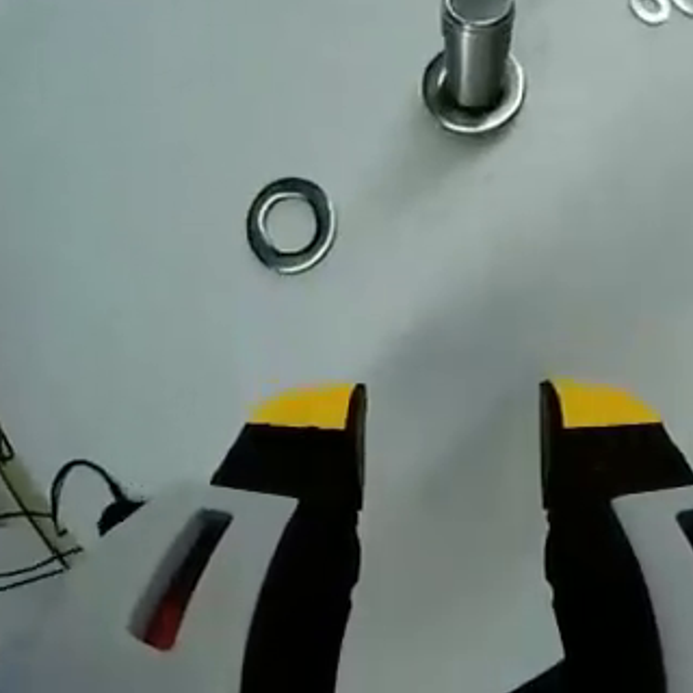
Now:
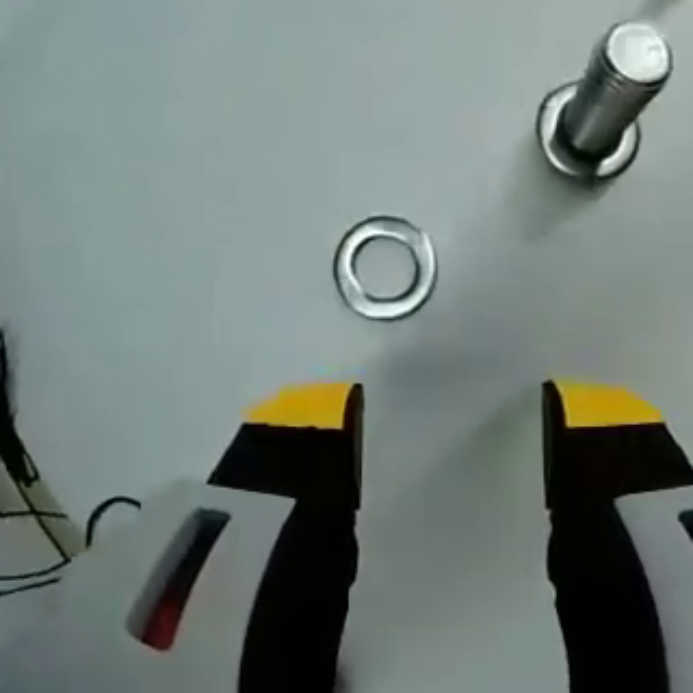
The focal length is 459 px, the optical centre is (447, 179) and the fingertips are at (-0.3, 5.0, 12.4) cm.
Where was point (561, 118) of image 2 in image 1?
[445, 76]
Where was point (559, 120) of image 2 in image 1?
[444, 79]
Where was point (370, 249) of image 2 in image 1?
[278, 208]
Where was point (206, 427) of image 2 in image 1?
[167, 397]
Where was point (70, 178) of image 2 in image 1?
[38, 169]
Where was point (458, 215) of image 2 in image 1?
[355, 173]
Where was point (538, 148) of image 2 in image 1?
[425, 106]
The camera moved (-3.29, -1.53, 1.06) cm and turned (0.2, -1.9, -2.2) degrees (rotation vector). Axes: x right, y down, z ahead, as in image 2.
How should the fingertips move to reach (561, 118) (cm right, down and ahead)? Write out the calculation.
In image 1: (445, 76)
Lens distortion: small
With the camera's turn undone = (445, 76) rotated by (-0.2, 1.9, 2.2) degrees = (464, 78)
Disparity in x = 464 − 561 = -97 px
Pixels from centre = 464 − 447 = 17 px
Depth = (focal length × move right − pixels from centre × move ahead) / disparity = (459 × (-3.29) − 17 × 1.06) / (-97) = (-1510.11 − 18.02) / (-97) = -1528.13 / (-97) = 15.8 cm
Right of the camera ≈ 4.1 cm
Down from the camera ≈ -2.2 cm
Offset = (right, down, depth) − fingertips = (4.1, -2.2, 15.8) − (-0.3, 5.0, 12.4) = (4.4, -7.2, 3.4) cm
Between the fingers? no
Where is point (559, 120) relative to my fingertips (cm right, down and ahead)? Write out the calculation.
In image 1: (444, 79)
Lens distortion: small
With the camera's turn undone = (444, 79) rotated by (-0.2, 1.9, 2.2) degrees = (463, 81)
Disparity in x = 463 − 559 = -96 px
Pixels from centre = 463 − 447 = 16 px
Depth = (focal length × move right − pixels from centre × move ahead) / disparity = (459 × (-3.29) − 16 × 1.06) / (-96) = (-1510.11 − 16.96) / (-96) = -1527.07 / (-96) = 15.9 cm
Right of the camera = (x − centre x) × depth / focal length = (559 − 447) × 15.9 / 459 = 3.9 cm
Down from the camera = (y − centre y) × depth / focal length = (120 − 179) × 15.9 / 459 = -2.0 cm
Offset = (right, down, depth) − fingertips = (3.9, -2.0, 15.9) − (-0.3, 5.0, 12.4) = (4.2, -7.0, 3.5) cm
Between the fingers? no
